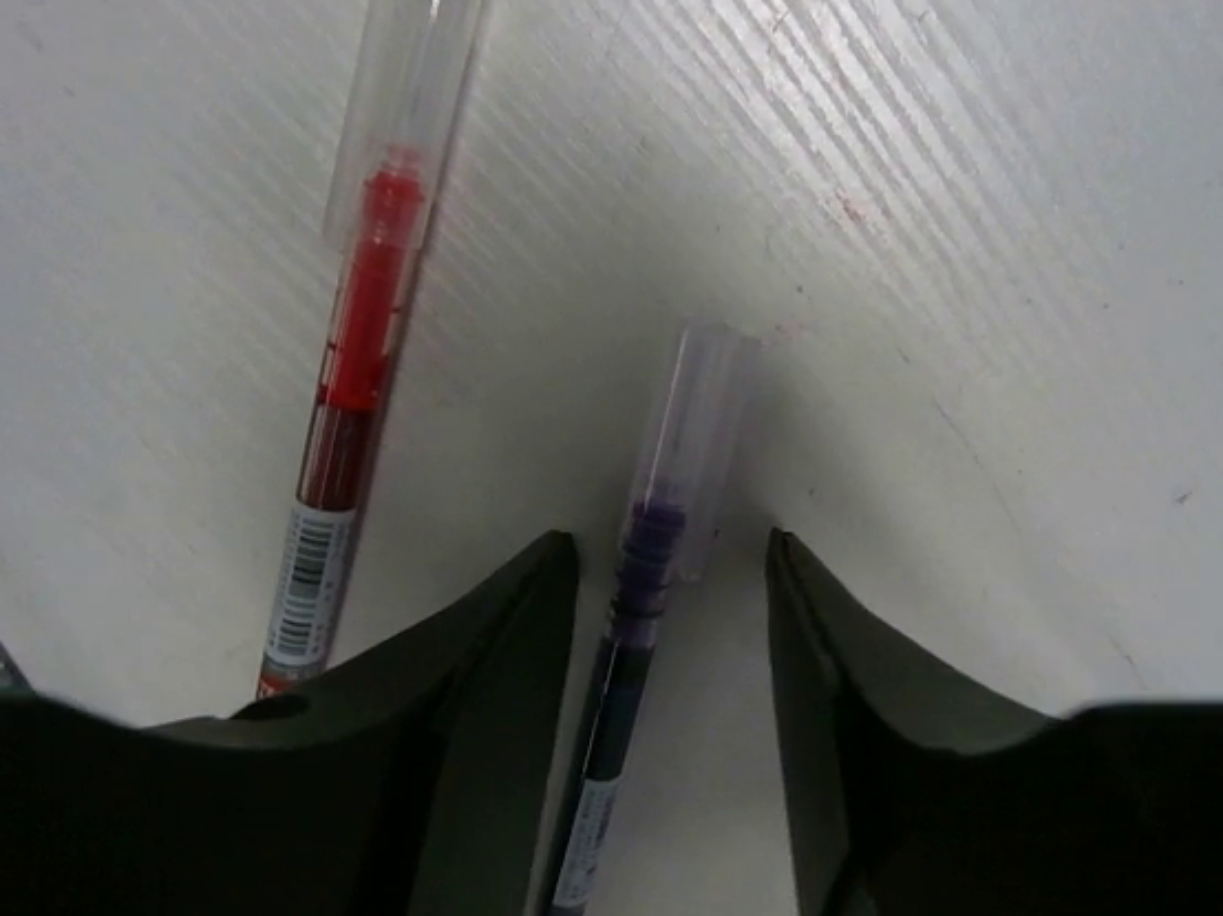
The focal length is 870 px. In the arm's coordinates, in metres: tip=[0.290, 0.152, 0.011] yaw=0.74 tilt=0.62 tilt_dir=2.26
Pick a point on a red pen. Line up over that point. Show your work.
Red pen: pixel (424, 7)
Spot straight below the gripper: (670, 553)
Gap right in the picture ≈ -0.035 m
Gap up in the picture ≈ 0.085 m
Picture right, in the arm's axes = (cos(yaw), sin(yaw)) = (cos(0.74), sin(0.74)) = (0.738, 0.674)
Picture up, in the arm's axes = (-sin(yaw), cos(yaw)) = (-0.674, 0.738)
Move = gap right × picture right + gap up × picture up = -0.035 × (0.738, 0.674) + 0.085 × (-0.674, 0.738) = (-0.083, 0.039) m
Target = tip + move = (0.290, 0.152) + (-0.083, 0.039) = (0.207, 0.191) m
Distance to move = √((-0.083)² + 0.039²) = 0.092 m
Lined up before the move (within 0.02 m)? 0.092 ≥ 0.02, so no
